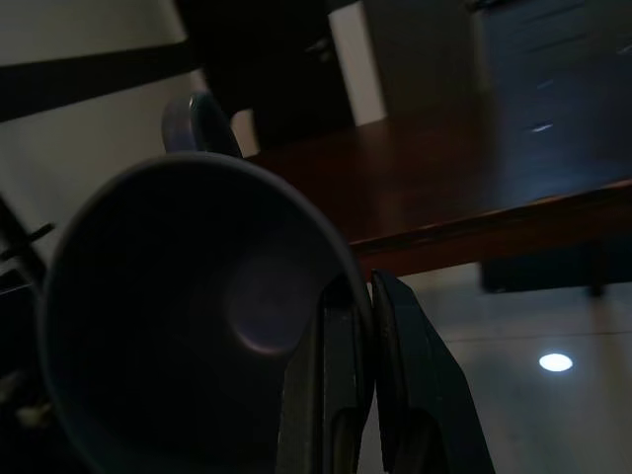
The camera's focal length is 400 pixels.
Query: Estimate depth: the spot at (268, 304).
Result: 0.141 metres
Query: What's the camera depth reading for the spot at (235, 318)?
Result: 0.146 metres
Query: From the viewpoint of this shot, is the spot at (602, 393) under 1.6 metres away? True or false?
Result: true
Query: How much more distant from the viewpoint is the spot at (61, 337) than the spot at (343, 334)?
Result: 0.025 metres
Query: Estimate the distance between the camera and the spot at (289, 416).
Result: 0.068 metres
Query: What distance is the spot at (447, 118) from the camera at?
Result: 0.890 metres
